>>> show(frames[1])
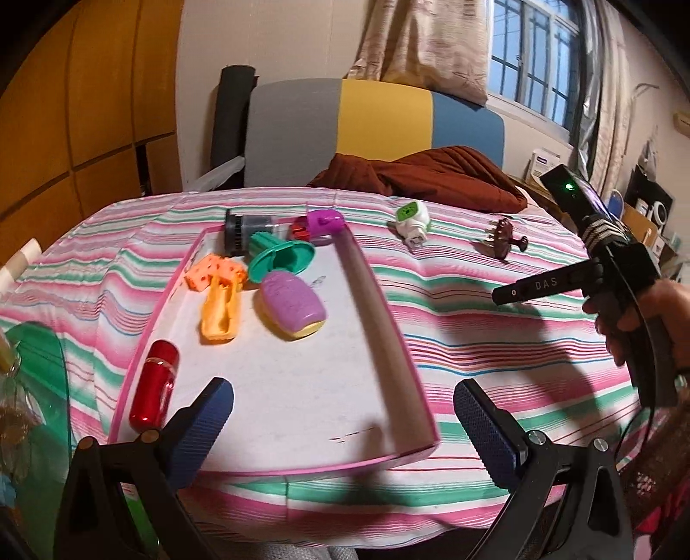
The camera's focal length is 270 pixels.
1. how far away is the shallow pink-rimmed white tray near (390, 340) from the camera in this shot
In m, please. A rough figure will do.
About 0.18 m
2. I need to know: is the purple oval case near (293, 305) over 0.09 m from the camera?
Yes
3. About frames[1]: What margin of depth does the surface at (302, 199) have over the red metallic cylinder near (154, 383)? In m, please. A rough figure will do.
About 0.32 m
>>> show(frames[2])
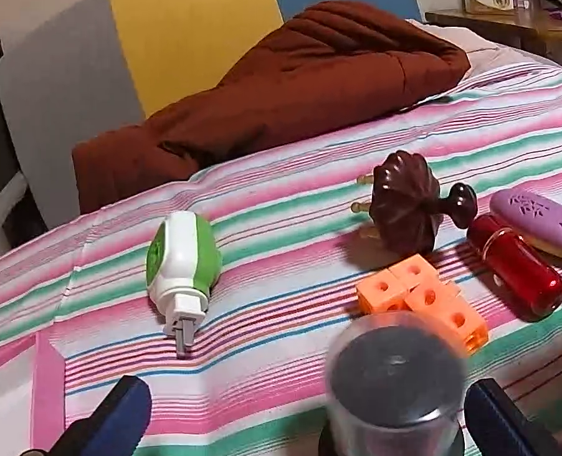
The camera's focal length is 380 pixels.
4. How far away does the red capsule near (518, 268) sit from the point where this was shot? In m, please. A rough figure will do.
About 0.17 m
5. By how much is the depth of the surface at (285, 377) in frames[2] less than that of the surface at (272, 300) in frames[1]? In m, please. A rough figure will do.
0.03 m
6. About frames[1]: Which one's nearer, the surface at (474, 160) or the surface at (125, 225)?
The surface at (125, 225)
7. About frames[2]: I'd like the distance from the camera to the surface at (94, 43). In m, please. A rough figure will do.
About 0.76 m
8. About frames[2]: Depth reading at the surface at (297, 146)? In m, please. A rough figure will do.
About 0.38 m
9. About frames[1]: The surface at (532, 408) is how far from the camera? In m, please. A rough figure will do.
About 0.16 m
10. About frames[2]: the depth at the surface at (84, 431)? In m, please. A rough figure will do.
About 0.07 m
